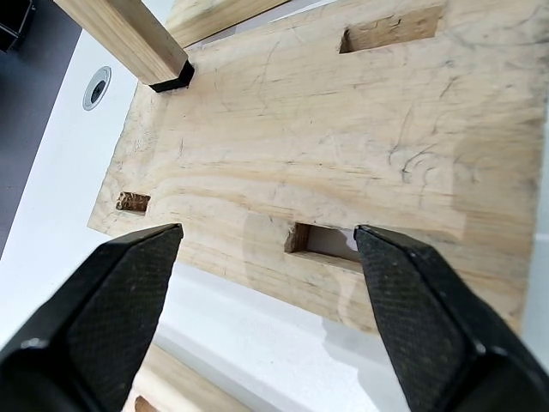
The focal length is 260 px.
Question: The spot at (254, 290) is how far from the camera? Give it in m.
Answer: 0.132 metres

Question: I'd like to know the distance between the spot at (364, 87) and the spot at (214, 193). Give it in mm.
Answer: 90 millimetres

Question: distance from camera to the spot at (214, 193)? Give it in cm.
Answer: 14.4 centimetres

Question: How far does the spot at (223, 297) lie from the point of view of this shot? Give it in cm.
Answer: 14.0 centimetres

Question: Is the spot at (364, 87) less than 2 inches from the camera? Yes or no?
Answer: no

